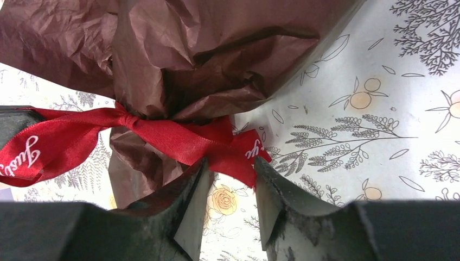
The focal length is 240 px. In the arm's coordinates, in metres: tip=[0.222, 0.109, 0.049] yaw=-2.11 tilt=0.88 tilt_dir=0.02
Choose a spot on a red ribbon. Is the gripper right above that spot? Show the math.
Red ribbon: pixel (163, 132)
Where the gripper would land: (230, 162)
Offset right in the image ≈ -0.035 m
Offset up in the image ≈ 0.019 m
Image right, in the arm's axes = (cos(yaw), sin(yaw)) = (cos(-2.11), sin(-2.11)) = (-0.513, -0.858)
Image up, in the arm's axes = (-sin(yaw), cos(yaw)) = (0.858, -0.513)
Move = offset right × image right + offset up × image up = -0.035 × (-0.513, -0.858) + 0.019 × (0.858, -0.513) = (0.034, 0.020) m
New position = tip + move = (0.222, 0.109) + (0.034, 0.020) = (0.256, 0.129) m
Length of the move = √(0.034² + 0.020²) = 0.039 m
Lined up (within 0.02 m)? 0.039 ≥ 0.02, so no
